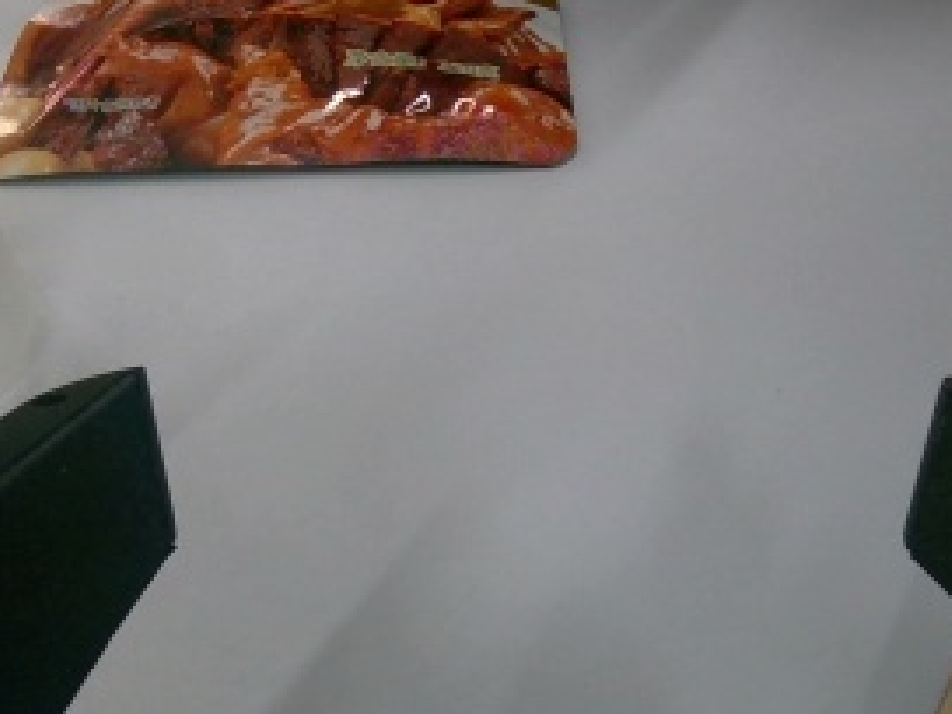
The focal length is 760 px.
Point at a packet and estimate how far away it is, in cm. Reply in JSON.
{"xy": [155, 82], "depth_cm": 21.0}
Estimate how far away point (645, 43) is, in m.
0.236
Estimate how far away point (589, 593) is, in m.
0.137
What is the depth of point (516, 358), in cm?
16.8
